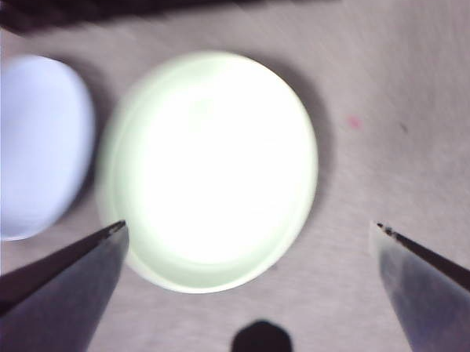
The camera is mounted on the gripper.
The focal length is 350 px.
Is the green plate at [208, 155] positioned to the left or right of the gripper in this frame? Left, no doubt.
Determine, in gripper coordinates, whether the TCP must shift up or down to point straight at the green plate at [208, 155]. You'd move down.
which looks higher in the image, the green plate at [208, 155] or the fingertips The green plate at [208, 155] is higher in the image.
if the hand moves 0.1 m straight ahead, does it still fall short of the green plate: Yes.
